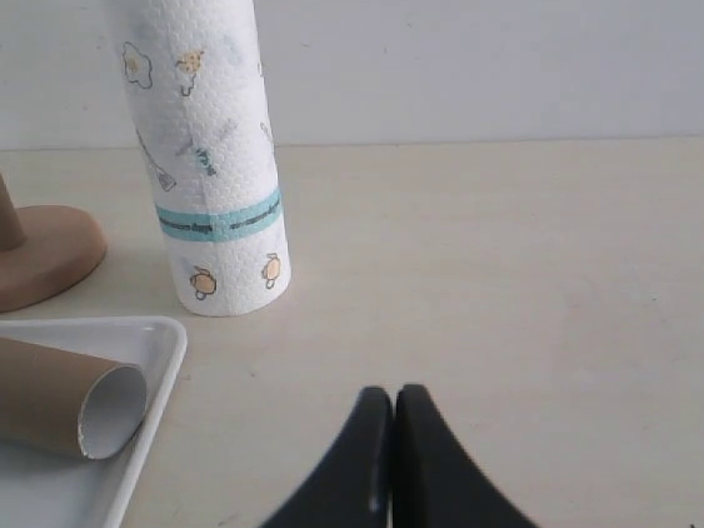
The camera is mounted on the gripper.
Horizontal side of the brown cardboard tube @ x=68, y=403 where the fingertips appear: right
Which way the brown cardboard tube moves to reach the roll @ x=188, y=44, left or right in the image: right.
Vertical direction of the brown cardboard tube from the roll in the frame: down
